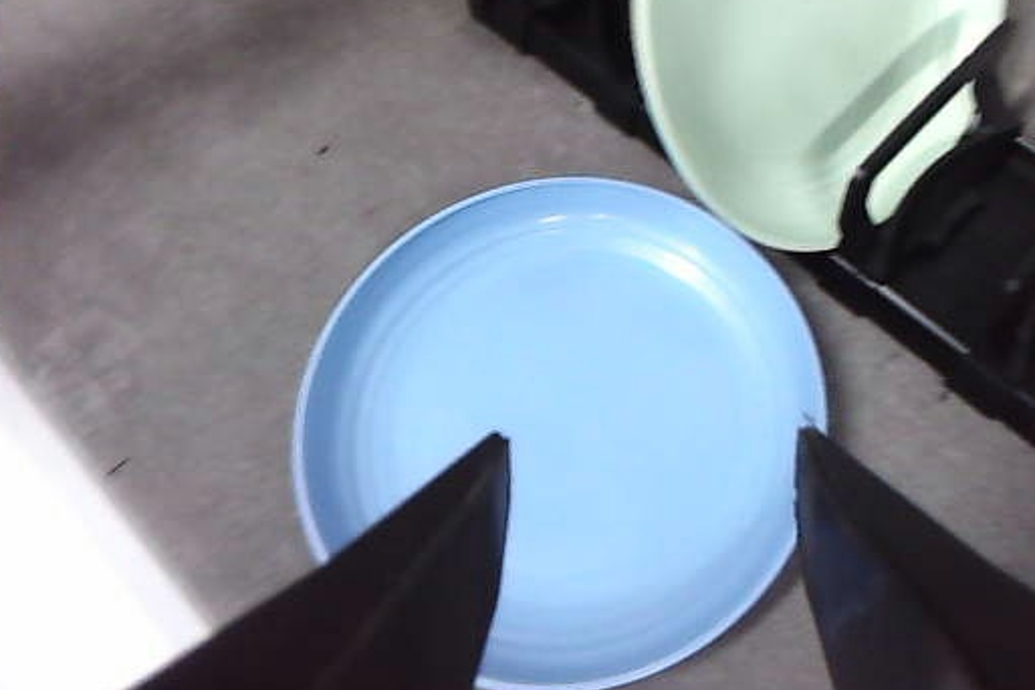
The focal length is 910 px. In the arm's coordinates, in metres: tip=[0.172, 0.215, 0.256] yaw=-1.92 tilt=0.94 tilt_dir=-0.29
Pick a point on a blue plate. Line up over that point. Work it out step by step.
Blue plate: pixel (584, 317)
Spot straight below the gripper: (688, 685)
Error right in the picture ≈ -0.041 m
Error up in the picture ≈ 0.137 m
Picture right, in the arm's axes = (cos(yaw), sin(yaw)) = (cos(-1.92), sin(-1.92)) = (-0.342, -0.940)
Picture up, in the arm's axes = (-sin(yaw), cos(yaw)) = (0.940, -0.342)
Move = error right · picture right + error up · picture up = -0.041 · (-0.342, -0.940) + 0.137 · (0.940, -0.342) = (0.143, -0.008) m
New position = tip + move = (0.172, 0.215) + (0.143, -0.008) = (0.315, 0.207) m
Distance to move = √(0.143² + (-0.008)²) = 0.143 m
Lined up before the move (within 0.02 m)? 0.143 ≥ 0.02, so no
